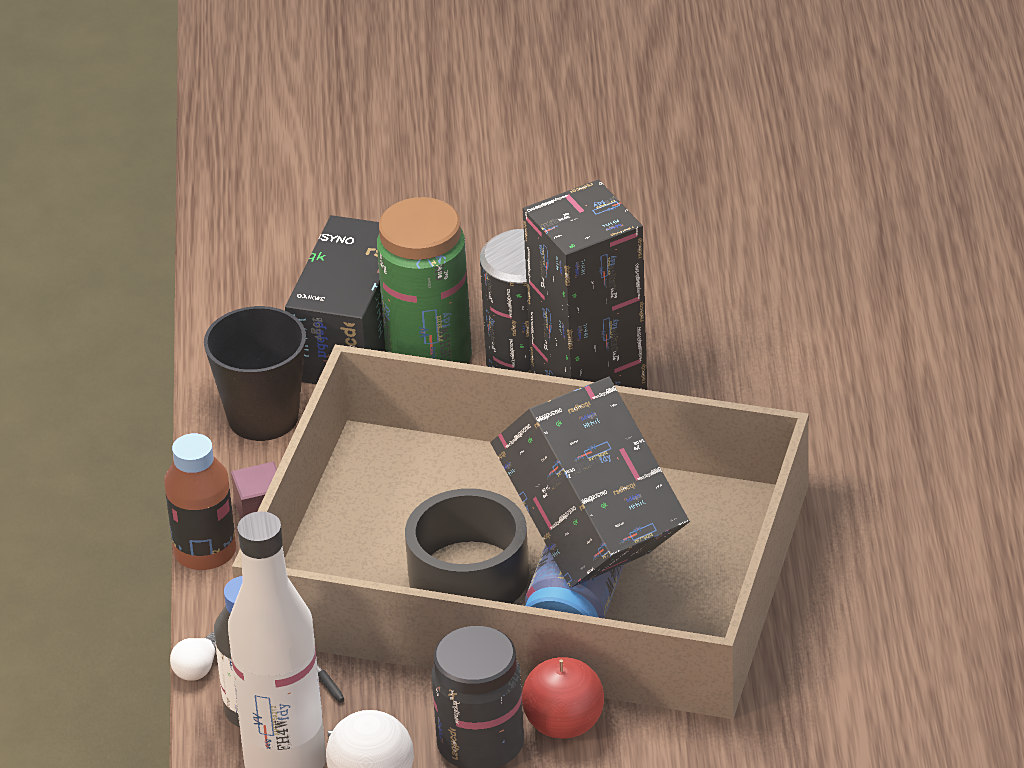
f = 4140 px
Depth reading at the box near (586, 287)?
About 3.2 m.
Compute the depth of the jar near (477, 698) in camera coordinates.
Looks like 3.0 m.
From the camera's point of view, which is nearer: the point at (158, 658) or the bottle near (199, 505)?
The bottle near (199, 505) is the nearer one.
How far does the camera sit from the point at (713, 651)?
Maybe 3.0 m.
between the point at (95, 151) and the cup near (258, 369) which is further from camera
The point at (95, 151) is the farther one.
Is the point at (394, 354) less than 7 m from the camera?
Yes.
